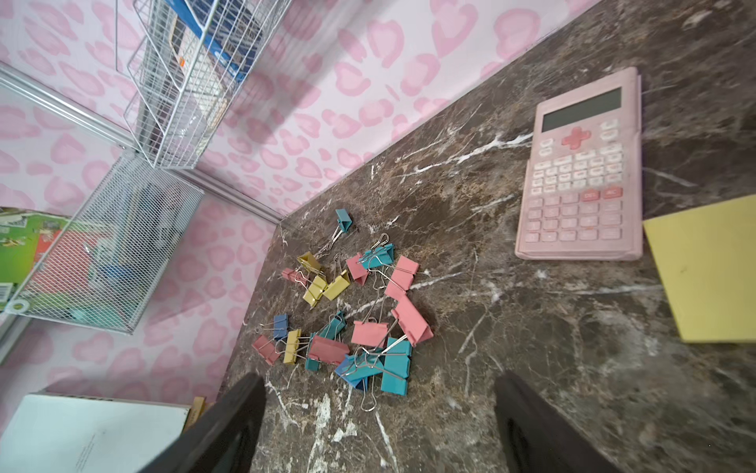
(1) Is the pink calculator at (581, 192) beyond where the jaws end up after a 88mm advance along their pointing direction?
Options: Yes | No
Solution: Yes
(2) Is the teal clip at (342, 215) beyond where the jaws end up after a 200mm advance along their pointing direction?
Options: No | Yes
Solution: Yes
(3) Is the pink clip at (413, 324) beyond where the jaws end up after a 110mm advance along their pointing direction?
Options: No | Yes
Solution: Yes
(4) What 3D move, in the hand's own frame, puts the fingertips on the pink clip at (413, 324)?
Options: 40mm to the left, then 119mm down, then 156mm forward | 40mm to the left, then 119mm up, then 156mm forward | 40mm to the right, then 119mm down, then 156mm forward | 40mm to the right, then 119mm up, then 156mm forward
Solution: 40mm to the right, then 119mm down, then 156mm forward
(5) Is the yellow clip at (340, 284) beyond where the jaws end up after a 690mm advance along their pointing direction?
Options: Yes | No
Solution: No
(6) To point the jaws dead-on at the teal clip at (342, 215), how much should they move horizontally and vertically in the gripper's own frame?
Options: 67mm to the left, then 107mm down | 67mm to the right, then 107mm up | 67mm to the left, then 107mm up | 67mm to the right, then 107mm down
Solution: 67mm to the left, then 107mm down
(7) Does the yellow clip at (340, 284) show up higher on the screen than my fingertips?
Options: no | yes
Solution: yes
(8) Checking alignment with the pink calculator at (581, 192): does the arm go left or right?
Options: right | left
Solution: right
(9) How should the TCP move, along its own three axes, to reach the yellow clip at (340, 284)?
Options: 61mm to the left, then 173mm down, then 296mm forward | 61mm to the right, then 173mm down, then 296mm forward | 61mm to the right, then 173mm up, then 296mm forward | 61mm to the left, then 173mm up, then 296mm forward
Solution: 61mm to the left, then 173mm down, then 296mm forward
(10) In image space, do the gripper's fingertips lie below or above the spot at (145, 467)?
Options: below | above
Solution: above
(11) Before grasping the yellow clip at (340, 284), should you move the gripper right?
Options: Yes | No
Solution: No
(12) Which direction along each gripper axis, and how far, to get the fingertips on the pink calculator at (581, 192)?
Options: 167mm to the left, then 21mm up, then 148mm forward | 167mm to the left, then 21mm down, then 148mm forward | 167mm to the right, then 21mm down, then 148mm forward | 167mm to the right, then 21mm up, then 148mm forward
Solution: 167mm to the right, then 21mm up, then 148mm forward
